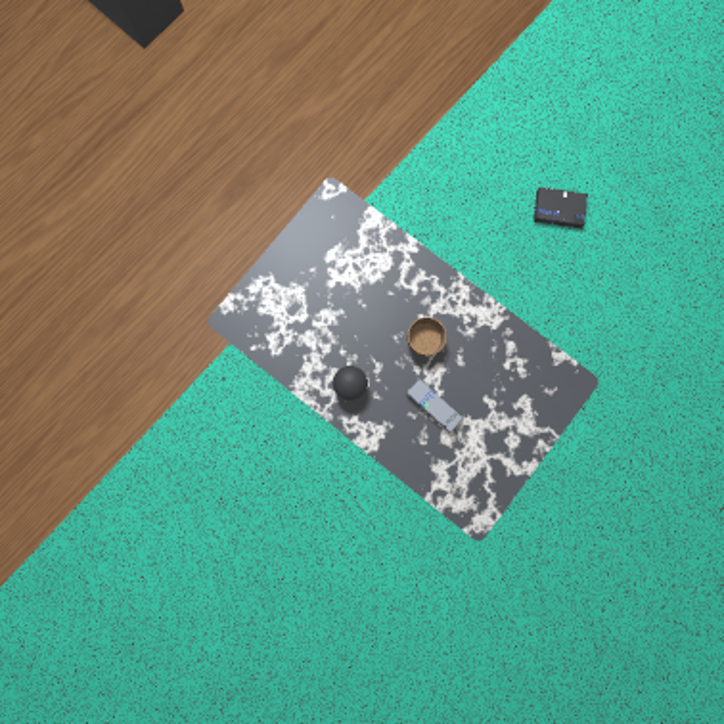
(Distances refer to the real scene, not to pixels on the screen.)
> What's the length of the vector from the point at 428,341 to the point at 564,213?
about 0.244 meters
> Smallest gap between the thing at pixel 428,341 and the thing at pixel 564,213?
about 0.192 meters
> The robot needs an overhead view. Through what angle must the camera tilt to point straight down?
about 8 deg
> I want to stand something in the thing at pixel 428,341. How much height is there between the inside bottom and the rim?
about 0.023 meters
